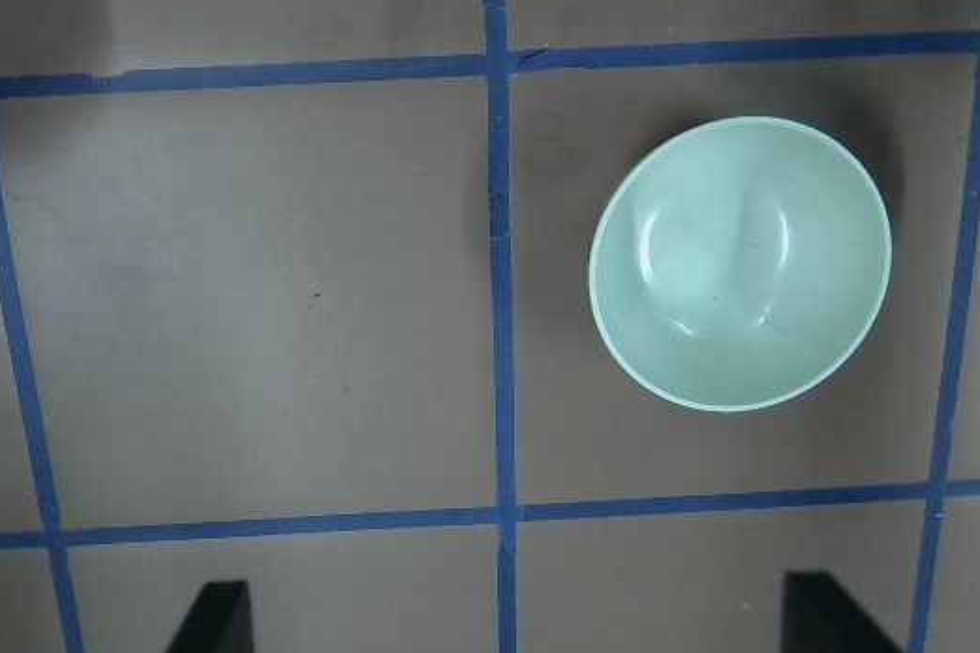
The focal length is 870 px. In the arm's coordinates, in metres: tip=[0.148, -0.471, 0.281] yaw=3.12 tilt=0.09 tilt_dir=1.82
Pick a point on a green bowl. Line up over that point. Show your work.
Green bowl: at (740, 254)
Where the gripper would land: (457, 283)
Error right in the image ≈ 0.142 m
Error up in the image ≈ 0.012 m
Image right, in the arm's axes = (cos(yaw), sin(yaw)) = (cos(3.12), sin(3.12)) = (-1.000, 0.022)
Image up, in the arm's axes = (-sin(yaw), cos(yaw)) = (-0.022, -1.000)
Move = error right · image right + error up · image up = 0.142 · (-1.000, 0.022) + 0.012 · (-0.022, -1.000) = (-0.142, -0.009) m
Target = tip + move = (0.148, -0.471) + (-0.142, -0.009) = (0.006, -0.480) m
Distance to move = √((-0.142)² + (-0.009)²) = 0.142 m
Lined up before moving (within 0.02 m)? 0.142 ≥ 0.02, so no
